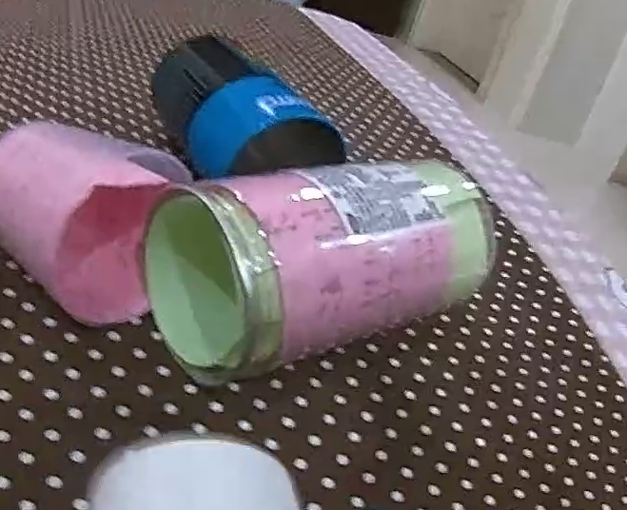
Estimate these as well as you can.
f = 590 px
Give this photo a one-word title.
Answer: Cylinders
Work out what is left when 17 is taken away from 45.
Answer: Taking 17 away from 45 leaves 28.
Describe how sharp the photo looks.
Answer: The photo is a bit soft and blurry, with little fine detail.
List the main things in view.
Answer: A clear container lined with pink and green, a rolled pink piece, a black and blue cylinder and a white rounded object are on a dotted cloth.
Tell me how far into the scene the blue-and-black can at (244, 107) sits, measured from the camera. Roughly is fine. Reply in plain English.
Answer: The camera sees the blue-and-black can at (244, 107) at a depth of 0.26 m.
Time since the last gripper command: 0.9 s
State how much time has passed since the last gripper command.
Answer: It has been 0.9 s since the last gripper command.
